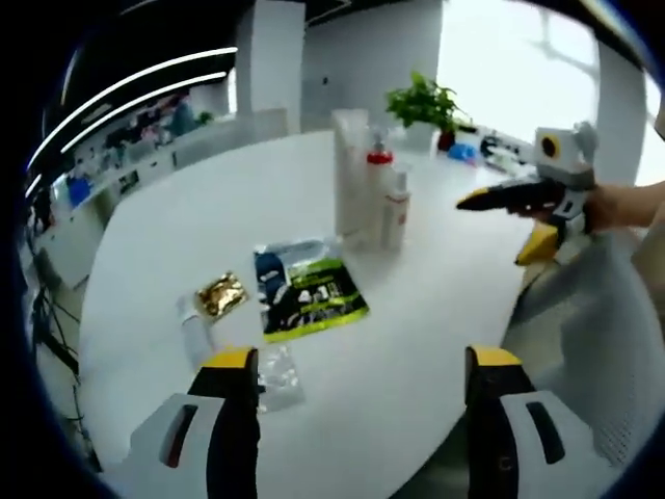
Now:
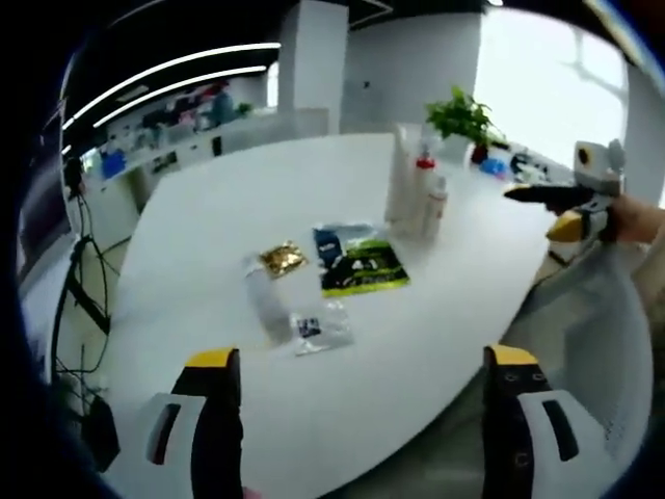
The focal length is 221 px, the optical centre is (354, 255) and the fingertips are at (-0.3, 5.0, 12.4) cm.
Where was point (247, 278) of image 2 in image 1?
[183, 326]
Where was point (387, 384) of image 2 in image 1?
[348, 446]
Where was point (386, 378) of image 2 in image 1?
[346, 440]
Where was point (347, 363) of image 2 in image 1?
[298, 425]
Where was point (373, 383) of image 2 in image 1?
[332, 446]
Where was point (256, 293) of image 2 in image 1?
[191, 345]
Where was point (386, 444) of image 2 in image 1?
out of view
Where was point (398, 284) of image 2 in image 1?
[354, 317]
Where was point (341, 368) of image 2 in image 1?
[292, 431]
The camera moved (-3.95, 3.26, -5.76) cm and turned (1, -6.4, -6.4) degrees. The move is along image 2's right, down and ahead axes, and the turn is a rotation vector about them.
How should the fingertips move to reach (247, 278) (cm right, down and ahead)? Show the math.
Match in image 1: (183, 326)
Lens distortion: too large to triangulate
Depth ≈ 24.7 cm
Right of the camera ≈ -13.0 cm
Down from the camera ≈ 2.7 cm
From the fingertips = (right, down, depth) - fingertips = (-13.0, 2.7, 24.7) - (-0.3, 5.0, 12.4) = (-12.7, -2.3, 12.3) cm
If I closed now, would that point be between the fingertips? no
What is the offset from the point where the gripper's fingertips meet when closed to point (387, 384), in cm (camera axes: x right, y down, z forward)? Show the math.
Match in image 1: (348, 446)
Lens distortion: too large to triangulate
Depth ≈ 18.6 cm
Right of the camera ≈ 3.2 cm
Down from the camera ≈ 12.4 cm
From the fingertips = (right, down, depth) - fingertips = (3.2, 12.4, 18.6) - (-0.3, 5.0, 12.4) = (3.5, 7.4, 6.2) cm
If I closed now, would that point be between the fingertips? no
